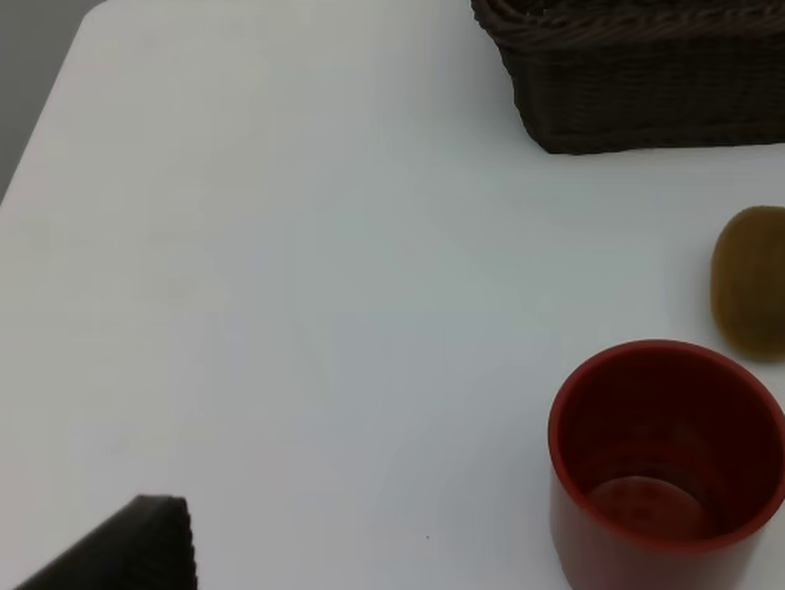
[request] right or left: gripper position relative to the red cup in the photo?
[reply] Left
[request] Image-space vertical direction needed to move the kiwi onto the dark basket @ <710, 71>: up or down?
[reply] Up
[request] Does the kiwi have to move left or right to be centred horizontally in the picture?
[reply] Left
